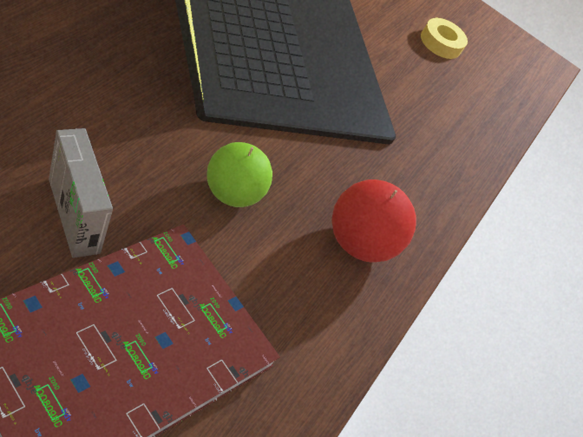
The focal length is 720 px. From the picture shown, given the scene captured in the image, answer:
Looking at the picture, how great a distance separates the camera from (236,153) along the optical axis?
66.8 cm

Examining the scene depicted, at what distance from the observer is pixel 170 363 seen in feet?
1.838

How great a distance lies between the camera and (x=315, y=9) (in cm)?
93.8

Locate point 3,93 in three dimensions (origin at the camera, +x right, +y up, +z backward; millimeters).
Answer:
(-279, 121, -684)

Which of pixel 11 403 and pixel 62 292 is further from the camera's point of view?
pixel 62 292

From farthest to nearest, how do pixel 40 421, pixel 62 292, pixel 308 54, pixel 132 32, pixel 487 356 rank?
pixel 487 356, pixel 308 54, pixel 132 32, pixel 62 292, pixel 40 421

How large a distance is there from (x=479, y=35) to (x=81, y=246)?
71.7 centimetres

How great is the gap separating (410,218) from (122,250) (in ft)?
0.882

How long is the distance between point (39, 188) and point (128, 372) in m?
0.199

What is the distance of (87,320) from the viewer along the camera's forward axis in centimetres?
55.6

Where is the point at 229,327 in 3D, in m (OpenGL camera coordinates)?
(-0.052, -0.091, -0.599)

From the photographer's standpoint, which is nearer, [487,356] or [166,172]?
[166,172]

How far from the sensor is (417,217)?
789 mm

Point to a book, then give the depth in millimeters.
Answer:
[110, 345], 551 millimeters

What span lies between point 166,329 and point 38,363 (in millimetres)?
103

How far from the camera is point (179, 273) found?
24.13 inches

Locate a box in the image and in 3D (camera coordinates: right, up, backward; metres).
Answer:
(79, 192), at (-0.169, 0.020, -0.565)

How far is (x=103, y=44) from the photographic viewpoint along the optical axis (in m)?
0.774

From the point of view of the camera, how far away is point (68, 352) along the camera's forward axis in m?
0.536
